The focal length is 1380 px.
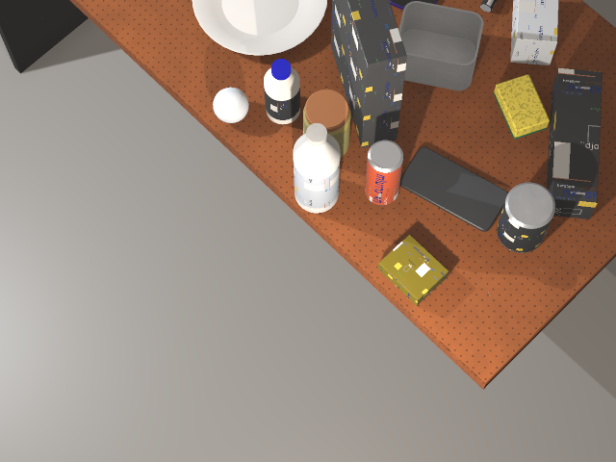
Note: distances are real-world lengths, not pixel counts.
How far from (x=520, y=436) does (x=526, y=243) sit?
78.3 centimetres

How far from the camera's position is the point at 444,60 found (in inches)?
84.50

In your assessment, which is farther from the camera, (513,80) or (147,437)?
(147,437)

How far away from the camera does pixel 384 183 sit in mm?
2066

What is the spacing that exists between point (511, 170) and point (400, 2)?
344 millimetres

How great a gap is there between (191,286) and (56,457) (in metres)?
0.441

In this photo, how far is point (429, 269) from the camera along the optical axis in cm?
208.2

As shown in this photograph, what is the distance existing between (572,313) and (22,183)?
1.193 m

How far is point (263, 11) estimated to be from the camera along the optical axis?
89.50 inches

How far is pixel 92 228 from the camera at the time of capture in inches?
114.77

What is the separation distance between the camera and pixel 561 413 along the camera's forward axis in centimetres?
276.4

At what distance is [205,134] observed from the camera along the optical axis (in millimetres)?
2994

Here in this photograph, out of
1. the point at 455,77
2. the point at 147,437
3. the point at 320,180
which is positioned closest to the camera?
the point at 320,180

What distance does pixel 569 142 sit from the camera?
2.115 meters

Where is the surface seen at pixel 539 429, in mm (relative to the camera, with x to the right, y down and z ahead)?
(462, 397, 2752)

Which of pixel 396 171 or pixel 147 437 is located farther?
pixel 147 437

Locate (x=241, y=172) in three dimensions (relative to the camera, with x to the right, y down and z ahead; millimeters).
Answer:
(-144, -125, 2960)
